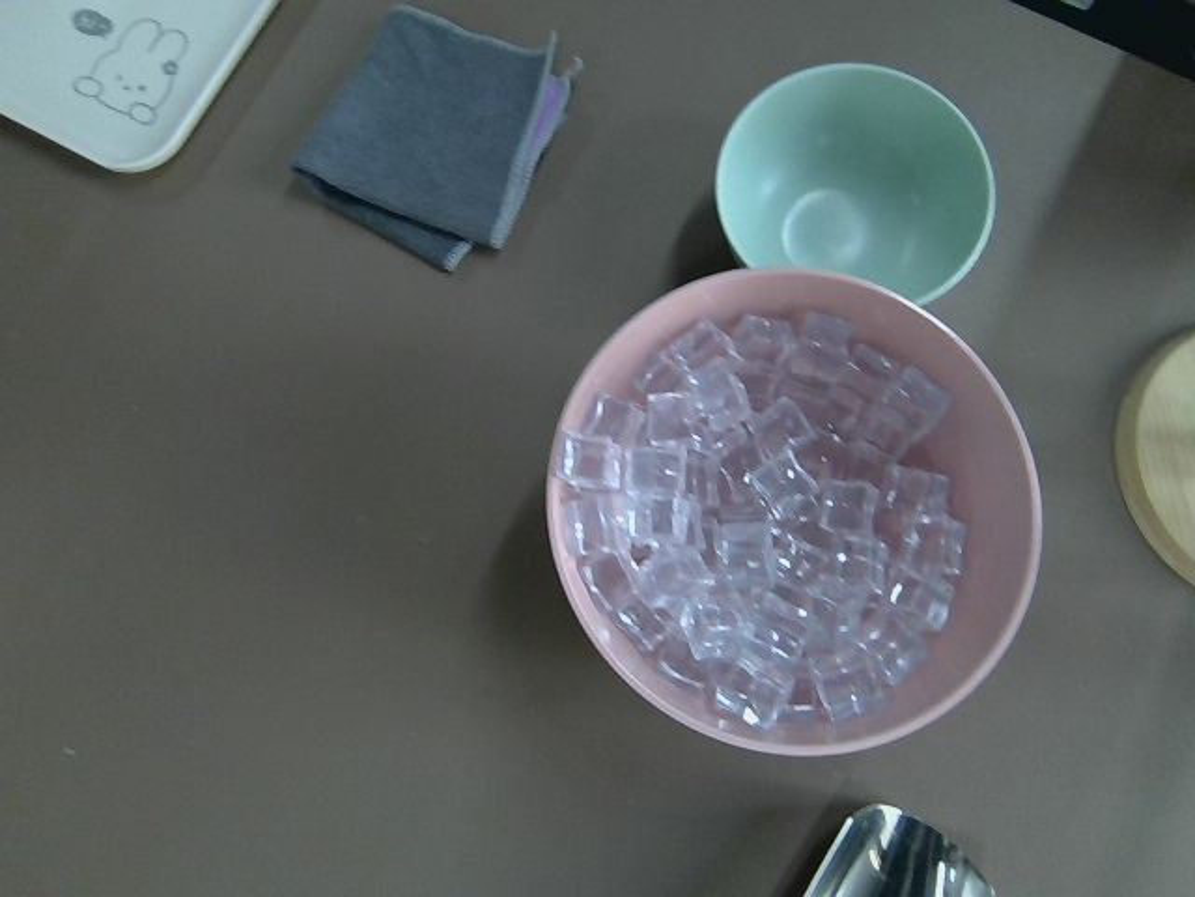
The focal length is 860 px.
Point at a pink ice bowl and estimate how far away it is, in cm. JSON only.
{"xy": [792, 507], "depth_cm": 39.5}
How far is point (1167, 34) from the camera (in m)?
0.502
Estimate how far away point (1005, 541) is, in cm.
35.5
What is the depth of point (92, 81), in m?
0.518
